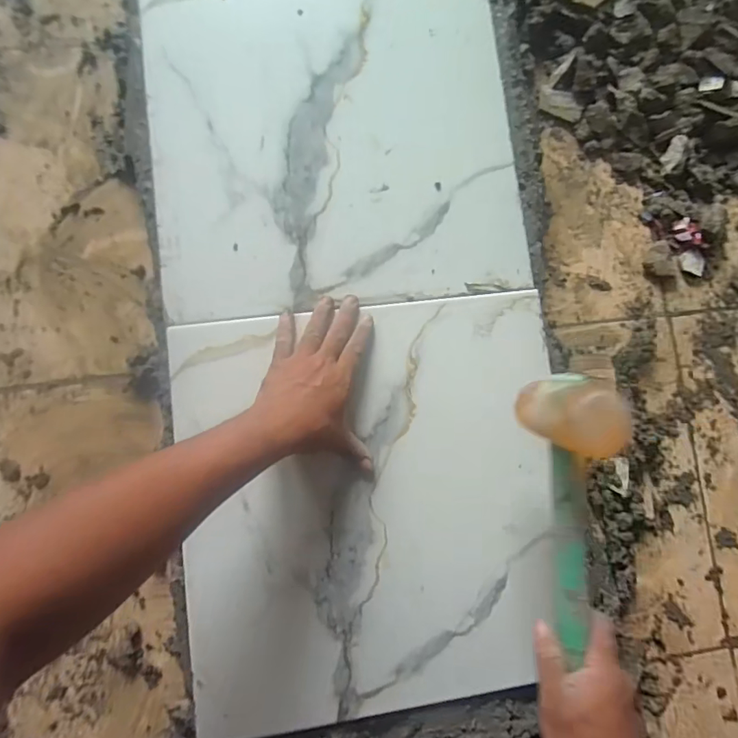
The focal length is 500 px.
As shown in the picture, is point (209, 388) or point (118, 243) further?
point (118, 243)

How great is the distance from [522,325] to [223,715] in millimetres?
481

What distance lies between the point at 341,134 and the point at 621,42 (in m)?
0.405

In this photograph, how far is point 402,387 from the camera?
1.717 feet

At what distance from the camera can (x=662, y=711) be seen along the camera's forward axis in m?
0.599

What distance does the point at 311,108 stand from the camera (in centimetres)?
53.7

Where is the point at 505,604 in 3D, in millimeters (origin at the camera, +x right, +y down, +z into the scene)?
(140, 238, 525)

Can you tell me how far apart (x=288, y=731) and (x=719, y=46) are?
93.1 cm

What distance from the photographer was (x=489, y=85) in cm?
56.0

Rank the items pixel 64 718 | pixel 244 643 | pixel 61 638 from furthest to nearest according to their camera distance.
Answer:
pixel 64 718
pixel 244 643
pixel 61 638

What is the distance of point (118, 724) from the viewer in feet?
1.822

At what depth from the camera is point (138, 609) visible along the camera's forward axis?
557 millimetres

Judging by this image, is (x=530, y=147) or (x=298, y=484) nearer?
(x=298, y=484)

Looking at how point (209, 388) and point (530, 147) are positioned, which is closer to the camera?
point (209, 388)

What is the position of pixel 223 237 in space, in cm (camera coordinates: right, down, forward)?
(-15.3, -14.0, 52.0)

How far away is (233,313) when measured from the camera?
52.0 cm

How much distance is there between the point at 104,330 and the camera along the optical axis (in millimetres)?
565

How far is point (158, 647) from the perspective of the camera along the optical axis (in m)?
0.559

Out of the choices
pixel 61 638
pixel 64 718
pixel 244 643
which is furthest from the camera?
pixel 64 718

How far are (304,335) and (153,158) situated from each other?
250 millimetres

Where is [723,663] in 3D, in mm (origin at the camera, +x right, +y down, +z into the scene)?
(421, 347, 613)

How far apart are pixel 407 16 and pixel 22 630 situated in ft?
2.125

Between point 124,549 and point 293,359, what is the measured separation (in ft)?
0.770
